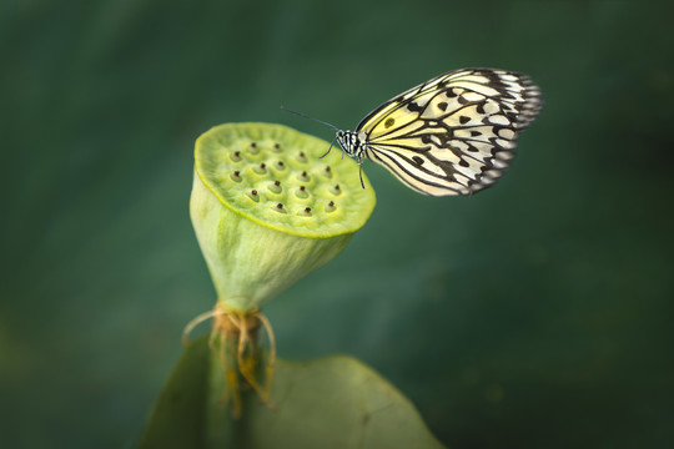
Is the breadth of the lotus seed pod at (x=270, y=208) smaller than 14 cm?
yes
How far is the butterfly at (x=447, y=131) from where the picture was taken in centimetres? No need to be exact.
It's roughly 34 cm from the lens.
